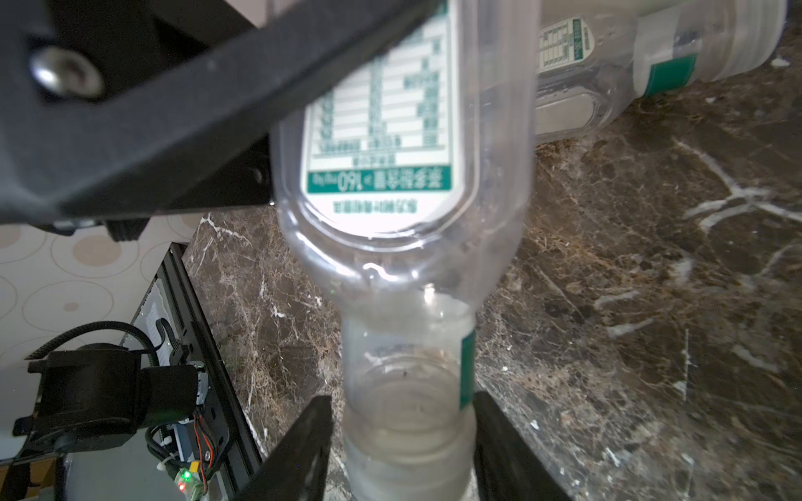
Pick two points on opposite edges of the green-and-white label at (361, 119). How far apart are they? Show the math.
Physical size: about 2.9 cm
Opposite edges: (305, 122), (459, 115)
Size in pixels = sqrt((459 - 305)^2 + (122 - 115)^2) = 154 px
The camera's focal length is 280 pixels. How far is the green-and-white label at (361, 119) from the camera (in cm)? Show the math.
Depth = focal length * physical size / size in pixels = 280 * 2.9 / 154 = 5.3 cm
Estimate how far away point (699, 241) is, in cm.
15.7
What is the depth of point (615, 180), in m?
0.185
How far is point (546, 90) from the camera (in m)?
0.168
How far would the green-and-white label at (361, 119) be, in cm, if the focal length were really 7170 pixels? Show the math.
Depth = focal length * physical size / size in pixels = 7170 * 2.9 / 154 = 135.0 cm
